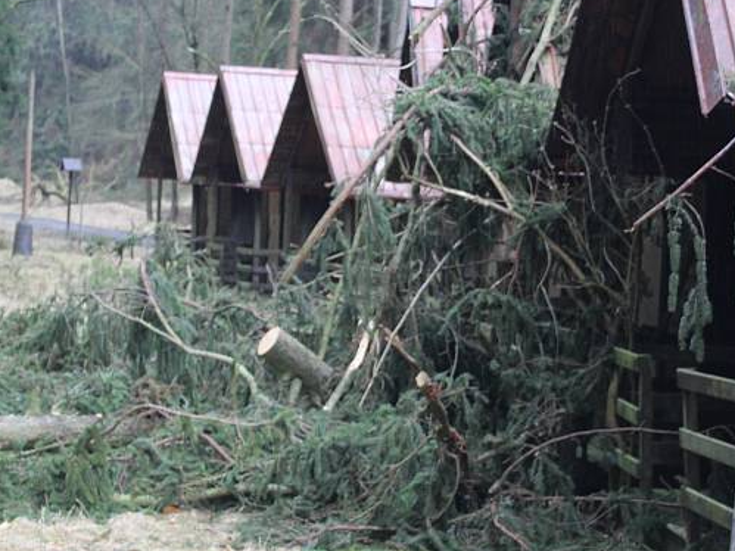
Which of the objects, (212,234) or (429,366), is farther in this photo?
(212,234)

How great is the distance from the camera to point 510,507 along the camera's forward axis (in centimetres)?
938

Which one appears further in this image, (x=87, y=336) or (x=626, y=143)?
(x=87, y=336)

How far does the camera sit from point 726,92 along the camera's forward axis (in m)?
6.52

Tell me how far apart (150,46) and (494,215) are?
4838 centimetres

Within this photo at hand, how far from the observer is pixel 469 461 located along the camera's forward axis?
31.5 feet

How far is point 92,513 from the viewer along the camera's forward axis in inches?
393

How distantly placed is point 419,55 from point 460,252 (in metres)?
4.32

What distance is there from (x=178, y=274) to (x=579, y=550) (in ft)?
20.7

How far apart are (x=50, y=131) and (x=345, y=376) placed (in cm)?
5714

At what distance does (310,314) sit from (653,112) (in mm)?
4150

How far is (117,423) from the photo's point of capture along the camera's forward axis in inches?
425

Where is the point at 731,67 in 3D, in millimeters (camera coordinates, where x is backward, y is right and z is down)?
(-6621, 1706, -978)

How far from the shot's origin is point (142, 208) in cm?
5950

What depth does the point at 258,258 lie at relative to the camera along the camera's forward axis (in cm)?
2619

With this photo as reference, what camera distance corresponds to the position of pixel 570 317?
1020 centimetres

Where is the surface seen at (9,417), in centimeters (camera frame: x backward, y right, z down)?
(-1161, -295, 117)

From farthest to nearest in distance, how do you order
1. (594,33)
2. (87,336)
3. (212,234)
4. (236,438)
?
(212,234) > (87,336) > (236,438) > (594,33)

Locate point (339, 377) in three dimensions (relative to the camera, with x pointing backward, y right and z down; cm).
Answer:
(-1152, -23, 84)

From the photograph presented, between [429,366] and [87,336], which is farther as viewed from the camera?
[87,336]

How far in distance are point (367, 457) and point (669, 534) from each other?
2238 millimetres

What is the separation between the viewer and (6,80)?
1468 inches

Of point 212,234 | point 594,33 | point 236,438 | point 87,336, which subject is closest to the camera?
point 594,33
